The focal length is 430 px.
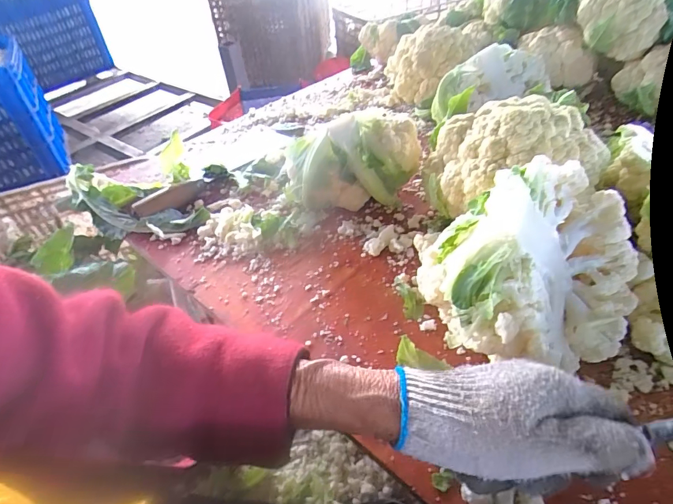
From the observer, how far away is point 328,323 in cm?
40.0

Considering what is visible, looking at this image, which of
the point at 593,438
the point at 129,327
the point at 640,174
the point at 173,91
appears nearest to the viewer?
the point at 593,438

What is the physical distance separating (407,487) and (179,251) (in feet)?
1.138

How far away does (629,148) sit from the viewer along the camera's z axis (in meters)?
0.427

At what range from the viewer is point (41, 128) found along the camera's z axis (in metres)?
1.045

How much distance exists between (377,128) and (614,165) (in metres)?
0.251

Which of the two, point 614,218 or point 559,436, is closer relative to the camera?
point 559,436

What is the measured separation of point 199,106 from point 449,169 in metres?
1.364

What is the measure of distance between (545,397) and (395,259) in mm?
238

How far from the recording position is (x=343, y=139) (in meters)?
0.456

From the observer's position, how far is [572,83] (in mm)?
643

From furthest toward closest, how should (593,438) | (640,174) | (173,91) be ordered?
(173,91) > (640,174) > (593,438)

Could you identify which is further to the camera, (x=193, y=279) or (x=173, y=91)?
(x=173, y=91)

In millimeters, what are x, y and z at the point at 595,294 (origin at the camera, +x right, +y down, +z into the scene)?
(198, 32, 327)

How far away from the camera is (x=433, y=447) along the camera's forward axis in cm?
23.1

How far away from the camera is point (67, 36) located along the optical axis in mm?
1531

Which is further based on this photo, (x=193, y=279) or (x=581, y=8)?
(x=581, y=8)

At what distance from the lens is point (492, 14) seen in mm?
733

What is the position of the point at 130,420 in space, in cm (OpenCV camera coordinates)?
(-12.9, 10.6, 26.9)

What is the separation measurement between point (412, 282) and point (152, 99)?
1.502 metres

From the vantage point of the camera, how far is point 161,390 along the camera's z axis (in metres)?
0.273

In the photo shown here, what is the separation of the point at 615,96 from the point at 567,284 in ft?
1.430

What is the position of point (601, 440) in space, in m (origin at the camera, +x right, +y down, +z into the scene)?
(0.136, 0.097, 0.219)
